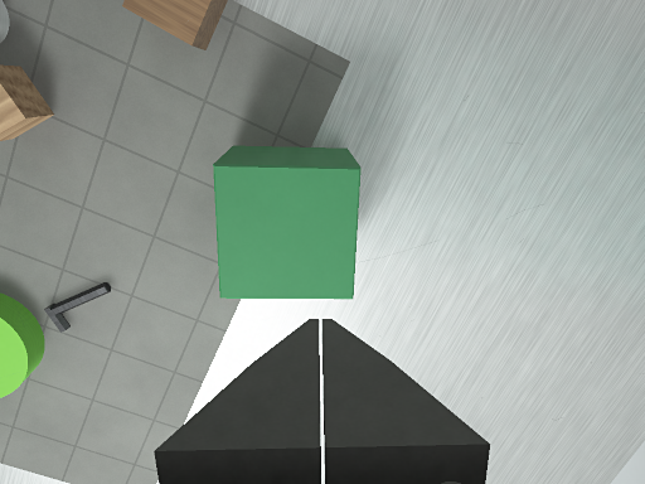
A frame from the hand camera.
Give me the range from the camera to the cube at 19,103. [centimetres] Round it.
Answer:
22
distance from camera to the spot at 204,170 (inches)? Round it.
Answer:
10
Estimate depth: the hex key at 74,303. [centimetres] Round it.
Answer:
27
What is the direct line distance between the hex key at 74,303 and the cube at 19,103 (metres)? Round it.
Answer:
0.12
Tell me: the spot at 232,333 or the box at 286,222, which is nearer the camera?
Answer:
box at 286,222
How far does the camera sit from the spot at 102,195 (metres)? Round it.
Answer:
0.26
